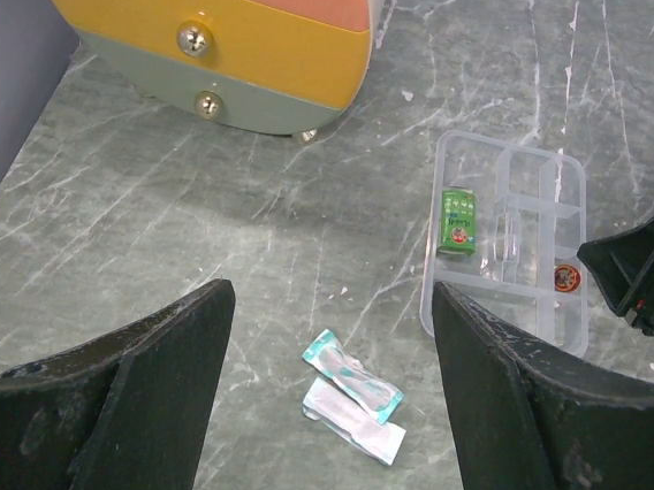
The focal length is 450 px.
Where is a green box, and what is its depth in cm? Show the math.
Position in the image: (457, 236)
Edges: (456, 253), (460, 187)
Apparent span = √((460 − 456)² + (253 − 187)²) = 66 px
Physical span ≈ 6.4 cm
Distance = focal length × physical span / apparent span = 450 × 6.4 / 66 = 43.6 cm
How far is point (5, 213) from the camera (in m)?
0.38
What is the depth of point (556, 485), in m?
0.07
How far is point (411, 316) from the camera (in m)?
0.41
